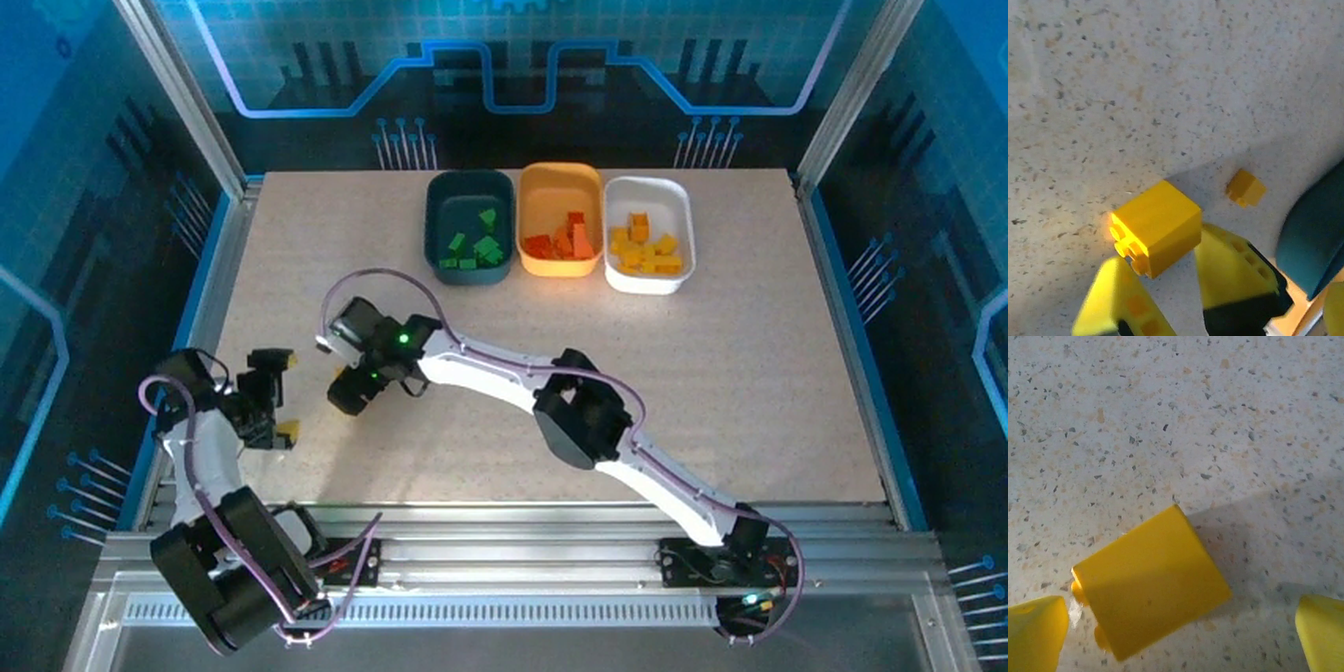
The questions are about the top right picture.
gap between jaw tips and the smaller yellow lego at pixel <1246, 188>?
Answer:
around 165 millimeters
